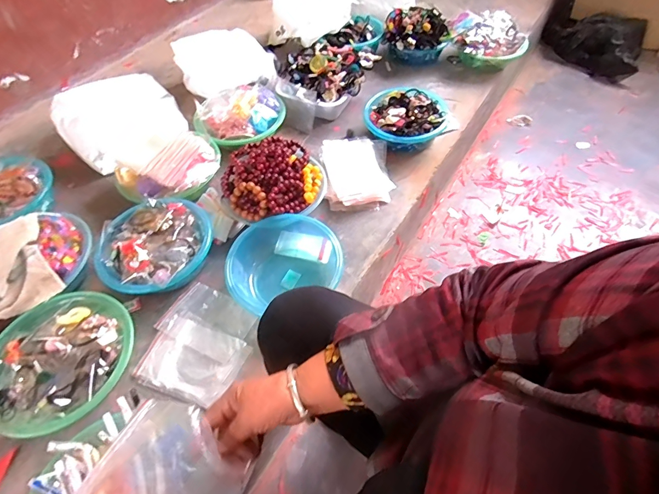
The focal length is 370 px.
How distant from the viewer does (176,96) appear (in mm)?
1183

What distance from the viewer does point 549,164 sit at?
1.203m

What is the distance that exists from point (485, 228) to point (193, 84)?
38.28 inches

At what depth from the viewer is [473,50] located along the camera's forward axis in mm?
1131

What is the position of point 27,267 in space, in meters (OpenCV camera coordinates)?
(-0.542, 0.038, 0.718)

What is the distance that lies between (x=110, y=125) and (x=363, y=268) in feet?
2.521

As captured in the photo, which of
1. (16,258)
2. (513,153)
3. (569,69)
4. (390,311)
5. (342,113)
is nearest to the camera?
(390,311)

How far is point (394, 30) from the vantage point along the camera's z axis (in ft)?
3.837

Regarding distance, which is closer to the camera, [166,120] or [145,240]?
[145,240]

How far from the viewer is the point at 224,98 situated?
1.027 m

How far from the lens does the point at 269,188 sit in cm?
79.9

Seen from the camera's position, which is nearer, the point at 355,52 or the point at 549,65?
the point at 355,52

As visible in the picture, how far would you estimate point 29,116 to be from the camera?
122.4 cm

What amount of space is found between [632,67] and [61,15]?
2050 mm

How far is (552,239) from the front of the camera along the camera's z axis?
103.1 centimetres

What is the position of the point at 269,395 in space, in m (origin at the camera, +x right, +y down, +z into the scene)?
(-0.059, 0.151, 0.383)

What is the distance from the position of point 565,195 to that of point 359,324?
1056 mm

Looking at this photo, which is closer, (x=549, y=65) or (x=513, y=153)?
(x=513, y=153)

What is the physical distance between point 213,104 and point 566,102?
1.296m

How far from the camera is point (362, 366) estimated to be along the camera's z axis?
1.196 feet

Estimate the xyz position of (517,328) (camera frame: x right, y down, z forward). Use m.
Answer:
(0.135, 0.058, 0.254)

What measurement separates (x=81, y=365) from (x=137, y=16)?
1.277 metres

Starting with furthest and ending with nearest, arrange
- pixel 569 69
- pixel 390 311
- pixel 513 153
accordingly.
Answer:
1. pixel 569 69
2. pixel 513 153
3. pixel 390 311
